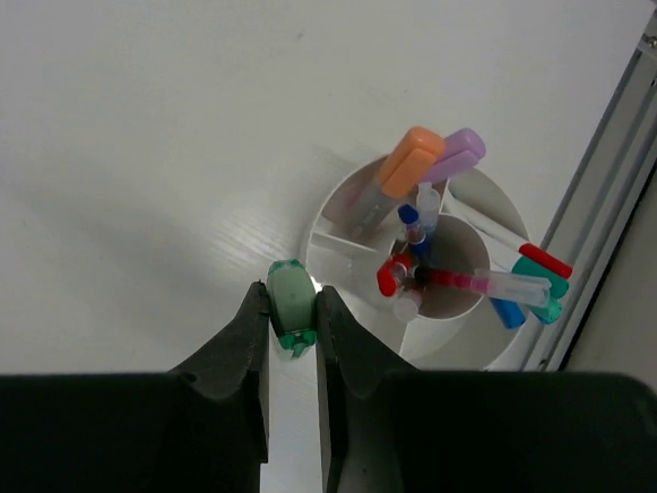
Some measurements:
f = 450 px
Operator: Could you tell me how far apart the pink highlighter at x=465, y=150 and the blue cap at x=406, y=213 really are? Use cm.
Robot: 7 cm
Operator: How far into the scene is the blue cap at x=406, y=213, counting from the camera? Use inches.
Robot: Maybe 8 in.
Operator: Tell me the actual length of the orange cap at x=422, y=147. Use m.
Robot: About 0.05 m, I think.
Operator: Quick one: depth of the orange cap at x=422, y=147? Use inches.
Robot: Around 9 in.
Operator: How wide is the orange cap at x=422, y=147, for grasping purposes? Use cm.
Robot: 2 cm
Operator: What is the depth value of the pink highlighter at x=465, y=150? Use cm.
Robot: Roughly 25 cm.
